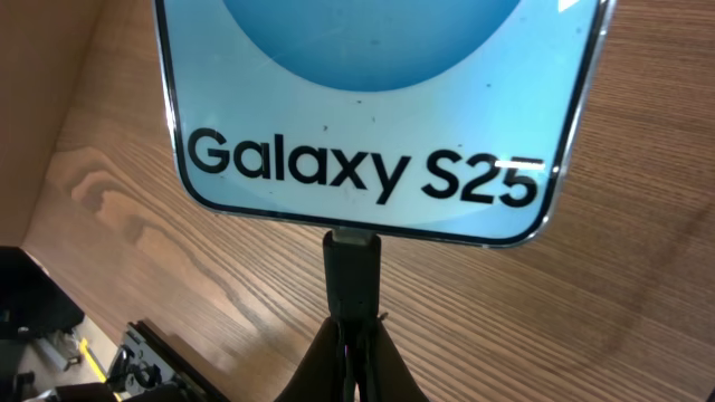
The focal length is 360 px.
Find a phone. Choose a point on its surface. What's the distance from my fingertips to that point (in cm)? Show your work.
Where the fingertips would meet: pixel (353, 332), depth ≈ 9.5 cm
Phone: pixel (373, 115), depth ≈ 6.0 cm
Forward = object depth - fingertip depth = 6.0 - 9.5 = -3.5 cm
Right of the fingertips ≈ 0.3 cm
Down from the fingertips ≈ -4.9 cm
Distance = sqrt(forward^2 + right^2 + down^2) = sqrt((-3.5)^2 + 0.3^2 + (-4.9)^2) = 6.0 cm
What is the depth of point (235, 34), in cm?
6.0
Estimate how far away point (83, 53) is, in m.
0.662
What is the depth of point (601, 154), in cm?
28.0
